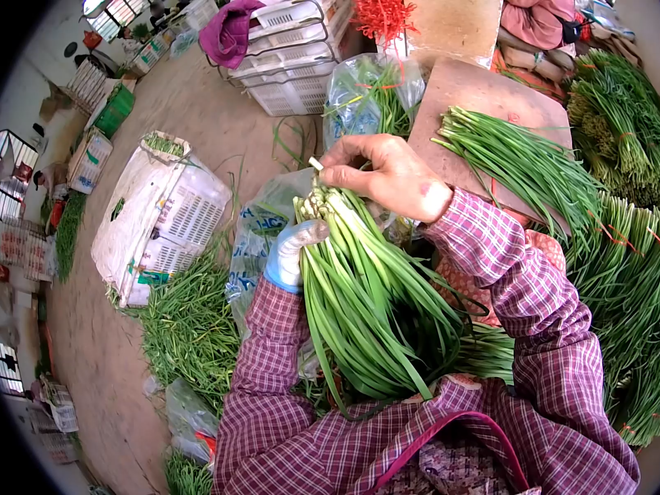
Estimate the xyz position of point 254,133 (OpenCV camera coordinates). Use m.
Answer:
(-0.381, -0.551, 1.111)

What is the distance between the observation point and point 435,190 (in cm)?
19.2

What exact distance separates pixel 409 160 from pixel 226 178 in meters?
1.069

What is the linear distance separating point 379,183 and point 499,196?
0.353 m

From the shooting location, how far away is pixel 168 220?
30.34 inches

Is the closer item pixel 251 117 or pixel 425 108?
pixel 425 108

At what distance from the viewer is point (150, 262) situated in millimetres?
756

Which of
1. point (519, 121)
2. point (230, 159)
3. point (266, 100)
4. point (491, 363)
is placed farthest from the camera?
point (230, 159)

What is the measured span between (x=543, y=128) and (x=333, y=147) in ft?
1.877

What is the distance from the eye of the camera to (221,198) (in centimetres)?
98.0

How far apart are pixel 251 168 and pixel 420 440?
1104 millimetres

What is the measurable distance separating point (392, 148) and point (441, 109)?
0.400m

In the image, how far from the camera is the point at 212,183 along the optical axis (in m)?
0.871

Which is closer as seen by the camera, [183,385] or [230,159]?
[183,385]

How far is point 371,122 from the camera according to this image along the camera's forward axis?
0.574 meters

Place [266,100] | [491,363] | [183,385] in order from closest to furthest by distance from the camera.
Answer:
[491,363] < [183,385] < [266,100]

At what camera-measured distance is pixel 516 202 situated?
39.4cm

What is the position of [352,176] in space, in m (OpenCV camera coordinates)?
(0.019, -0.063, 0.218)

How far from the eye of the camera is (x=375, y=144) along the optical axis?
0.208 m

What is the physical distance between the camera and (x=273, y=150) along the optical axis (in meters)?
1.026

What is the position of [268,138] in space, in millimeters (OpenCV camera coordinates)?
(-290, -494, 1060)

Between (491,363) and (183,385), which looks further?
(183,385)

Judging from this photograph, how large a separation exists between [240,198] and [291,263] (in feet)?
2.774
